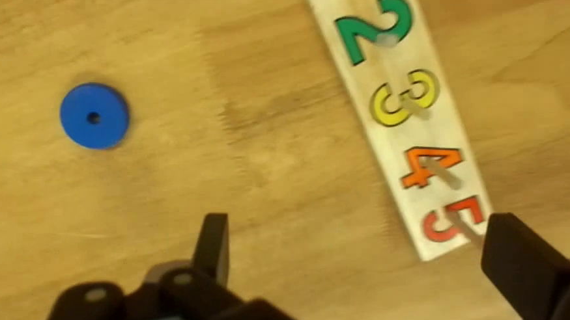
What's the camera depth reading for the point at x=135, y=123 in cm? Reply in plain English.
Approximately 28.4 cm.
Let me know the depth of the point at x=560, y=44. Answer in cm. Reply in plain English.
29.3 cm.
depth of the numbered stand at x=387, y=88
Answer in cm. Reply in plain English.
Somewhere near 28.7 cm.
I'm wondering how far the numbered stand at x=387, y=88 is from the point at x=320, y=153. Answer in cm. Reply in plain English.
Roughly 5.6 cm in a straight line.
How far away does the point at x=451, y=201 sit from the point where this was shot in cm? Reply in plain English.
I'd say 31.2 cm.
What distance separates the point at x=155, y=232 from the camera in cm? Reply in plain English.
Approximately 30.6 cm.
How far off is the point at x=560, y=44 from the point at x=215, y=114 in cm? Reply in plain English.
Around 21.1 cm, point to point.
